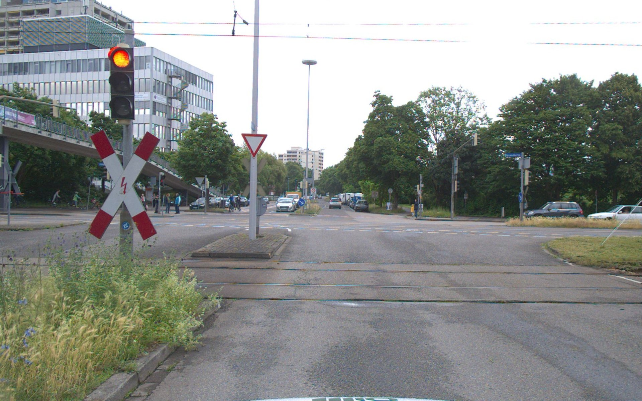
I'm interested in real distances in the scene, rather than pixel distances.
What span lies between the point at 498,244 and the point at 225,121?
125ft

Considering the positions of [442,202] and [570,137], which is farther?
[442,202]

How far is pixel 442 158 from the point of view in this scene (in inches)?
2382

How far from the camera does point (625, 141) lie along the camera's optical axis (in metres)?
52.5

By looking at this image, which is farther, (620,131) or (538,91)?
(538,91)

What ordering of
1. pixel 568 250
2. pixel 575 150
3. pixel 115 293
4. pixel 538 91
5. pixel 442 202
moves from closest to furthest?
pixel 115 293, pixel 568 250, pixel 575 150, pixel 538 91, pixel 442 202

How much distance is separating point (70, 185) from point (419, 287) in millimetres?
61857

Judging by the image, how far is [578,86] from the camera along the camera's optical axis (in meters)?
54.6

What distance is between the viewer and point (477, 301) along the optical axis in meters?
8.30

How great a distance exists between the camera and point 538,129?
2244 inches

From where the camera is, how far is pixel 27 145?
1616 inches

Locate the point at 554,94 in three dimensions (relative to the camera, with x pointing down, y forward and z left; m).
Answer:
(-10.38, 57.10, -24.11)

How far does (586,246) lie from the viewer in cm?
1640

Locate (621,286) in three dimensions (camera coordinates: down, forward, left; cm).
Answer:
(160, 1015, -556)

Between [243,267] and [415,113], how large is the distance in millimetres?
59490

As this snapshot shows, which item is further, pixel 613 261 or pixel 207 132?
pixel 207 132

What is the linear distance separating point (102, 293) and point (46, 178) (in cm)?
5866

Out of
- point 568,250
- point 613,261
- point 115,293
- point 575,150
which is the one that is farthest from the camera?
point 575,150

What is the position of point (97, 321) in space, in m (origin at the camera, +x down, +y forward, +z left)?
(1.01, 4.63, 1.96)

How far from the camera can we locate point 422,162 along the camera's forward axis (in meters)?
65.8

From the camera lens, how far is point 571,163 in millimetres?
51169

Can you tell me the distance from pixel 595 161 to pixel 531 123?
22.0 ft

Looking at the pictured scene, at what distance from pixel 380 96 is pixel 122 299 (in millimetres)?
63771
